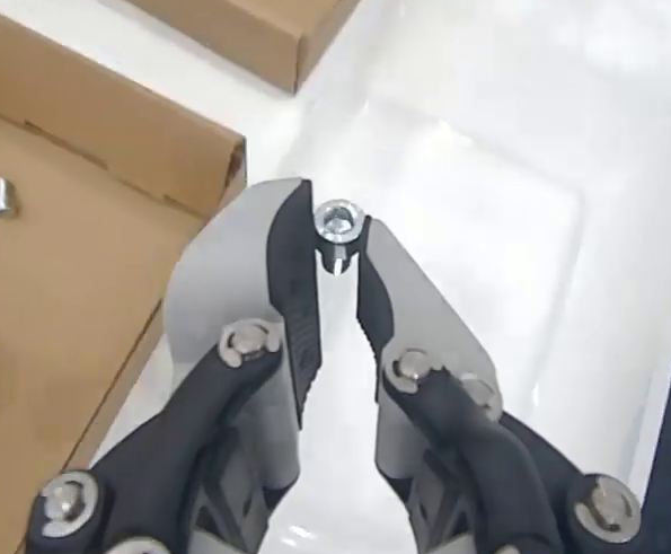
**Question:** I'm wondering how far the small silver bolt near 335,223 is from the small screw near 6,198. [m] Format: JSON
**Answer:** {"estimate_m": 0.258}

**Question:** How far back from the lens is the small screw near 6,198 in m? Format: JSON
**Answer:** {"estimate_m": 0.301}

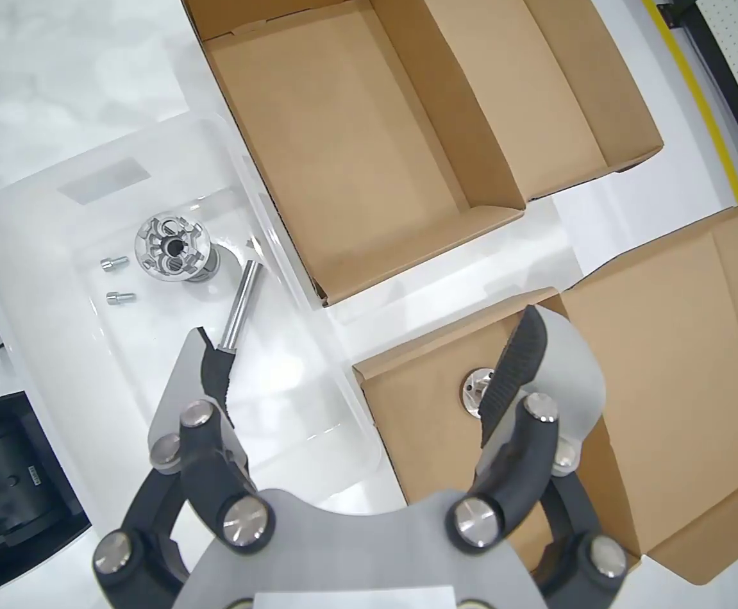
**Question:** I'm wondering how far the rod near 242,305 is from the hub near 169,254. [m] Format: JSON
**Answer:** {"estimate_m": 0.082}

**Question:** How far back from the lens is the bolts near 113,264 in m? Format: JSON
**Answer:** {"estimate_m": 0.300}

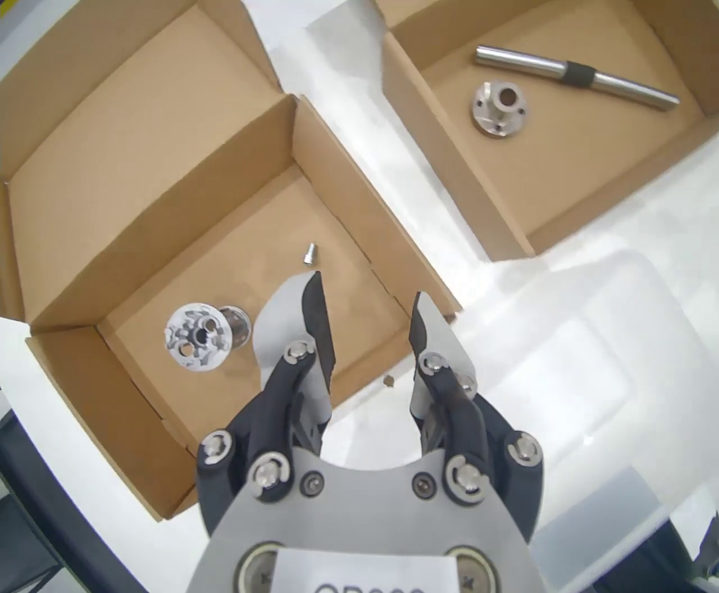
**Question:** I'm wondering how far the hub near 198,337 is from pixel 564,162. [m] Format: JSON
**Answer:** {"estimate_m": 0.389}

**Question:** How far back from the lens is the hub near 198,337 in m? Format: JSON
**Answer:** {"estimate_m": 0.230}

